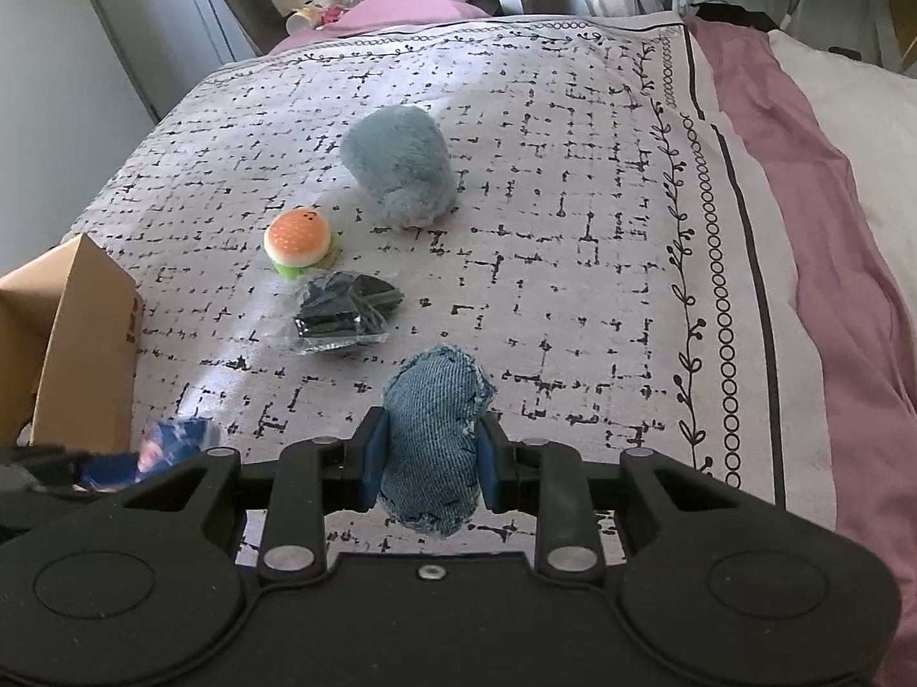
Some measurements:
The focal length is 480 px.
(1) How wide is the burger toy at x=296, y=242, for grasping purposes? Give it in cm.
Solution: 4.9
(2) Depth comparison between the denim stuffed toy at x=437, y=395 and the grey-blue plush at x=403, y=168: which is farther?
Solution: grey-blue plush
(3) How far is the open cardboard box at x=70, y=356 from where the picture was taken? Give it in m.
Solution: 0.268
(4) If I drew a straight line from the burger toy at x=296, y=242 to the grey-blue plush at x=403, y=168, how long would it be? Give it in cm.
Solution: 9.3
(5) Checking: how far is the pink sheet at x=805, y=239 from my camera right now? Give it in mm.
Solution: 268
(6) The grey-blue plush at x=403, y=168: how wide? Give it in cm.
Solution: 6.5
